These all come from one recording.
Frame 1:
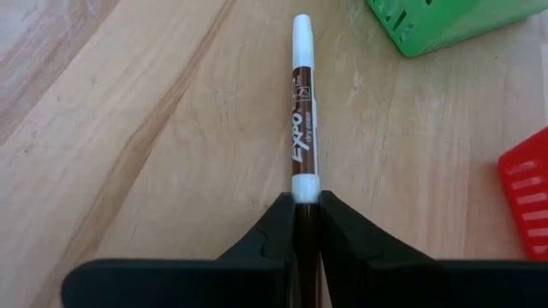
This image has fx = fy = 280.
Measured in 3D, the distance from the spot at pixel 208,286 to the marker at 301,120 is eight centimetres.
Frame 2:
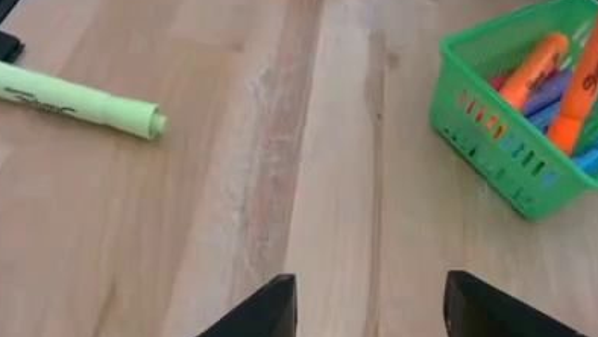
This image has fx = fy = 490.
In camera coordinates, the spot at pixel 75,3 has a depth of thirty-one centimetres.
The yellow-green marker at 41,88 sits twenty-five centimetres from the camera.
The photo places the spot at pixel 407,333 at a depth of twenty-two centimetres.
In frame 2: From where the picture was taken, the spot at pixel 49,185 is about twenty-three centimetres away.
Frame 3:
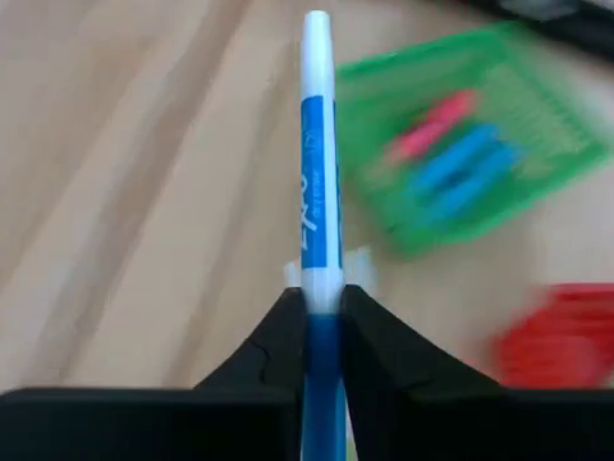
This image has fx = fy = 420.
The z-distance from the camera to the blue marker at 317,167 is eleven centimetres.
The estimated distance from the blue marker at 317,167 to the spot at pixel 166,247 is twelve centimetres.
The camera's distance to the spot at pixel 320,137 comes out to eleven centimetres.
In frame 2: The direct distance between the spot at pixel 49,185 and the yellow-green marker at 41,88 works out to five centimetres.
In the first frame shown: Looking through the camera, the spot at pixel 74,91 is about eleven centimetres away.
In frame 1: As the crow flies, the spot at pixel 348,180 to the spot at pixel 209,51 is nine centimetres.
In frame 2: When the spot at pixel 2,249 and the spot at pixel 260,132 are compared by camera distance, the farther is the spot at pixel 260,132.
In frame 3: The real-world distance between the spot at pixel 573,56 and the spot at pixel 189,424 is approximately forty-six centimetres.
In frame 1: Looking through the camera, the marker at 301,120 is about eleven centimetres away.
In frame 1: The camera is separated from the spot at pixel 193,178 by eleven centimetres.
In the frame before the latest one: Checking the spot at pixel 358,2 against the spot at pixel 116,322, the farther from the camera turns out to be the spot at pixel 358,2.
